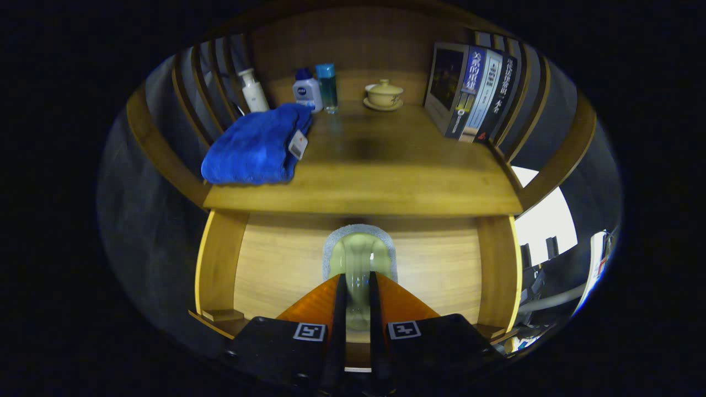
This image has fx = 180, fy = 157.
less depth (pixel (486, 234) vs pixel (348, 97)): pixel (486, 234)
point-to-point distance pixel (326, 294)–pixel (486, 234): 32 cm
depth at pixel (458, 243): 31 cm
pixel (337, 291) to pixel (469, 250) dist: 31 cm
